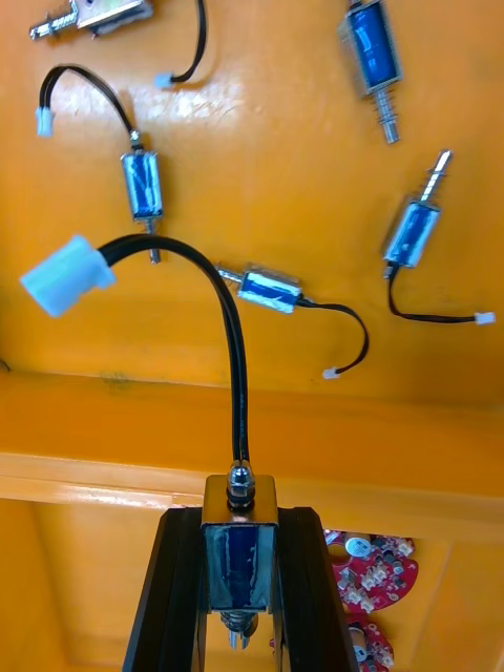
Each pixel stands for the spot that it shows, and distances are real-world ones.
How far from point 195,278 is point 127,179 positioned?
0.060 m

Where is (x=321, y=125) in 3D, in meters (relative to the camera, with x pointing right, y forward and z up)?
(0.036, 0.186, 0.091)

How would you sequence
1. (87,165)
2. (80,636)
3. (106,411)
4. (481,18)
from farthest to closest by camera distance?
(80,636)
(106,411)
(87,165)
(481,18)

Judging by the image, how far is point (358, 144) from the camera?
0.617ft

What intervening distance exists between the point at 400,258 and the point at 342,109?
0.236 feet

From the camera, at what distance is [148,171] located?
19.0 centimetres

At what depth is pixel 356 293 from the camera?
0.711ft

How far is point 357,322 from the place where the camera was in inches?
8.78

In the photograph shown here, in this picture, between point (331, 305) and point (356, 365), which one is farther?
point (356, 365)

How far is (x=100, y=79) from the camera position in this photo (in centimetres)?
18.7

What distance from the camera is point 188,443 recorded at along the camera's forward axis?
0.206 meters

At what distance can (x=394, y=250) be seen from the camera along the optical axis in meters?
0.192

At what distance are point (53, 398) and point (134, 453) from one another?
2.75 inches

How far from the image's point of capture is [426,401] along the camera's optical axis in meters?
0.239

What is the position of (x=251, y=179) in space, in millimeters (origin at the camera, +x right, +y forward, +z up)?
(5, 198, 71)

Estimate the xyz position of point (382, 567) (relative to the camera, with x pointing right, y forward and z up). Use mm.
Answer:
(95, 275, -163)

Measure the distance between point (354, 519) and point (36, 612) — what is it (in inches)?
11.22

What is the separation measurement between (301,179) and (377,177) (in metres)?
0.035

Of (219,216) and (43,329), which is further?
(43,329)

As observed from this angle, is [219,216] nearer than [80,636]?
Yes

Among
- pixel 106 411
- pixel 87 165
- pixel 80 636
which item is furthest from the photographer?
pixel 80 636

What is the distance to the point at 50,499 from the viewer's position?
0.675ft

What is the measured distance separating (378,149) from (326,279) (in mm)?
66
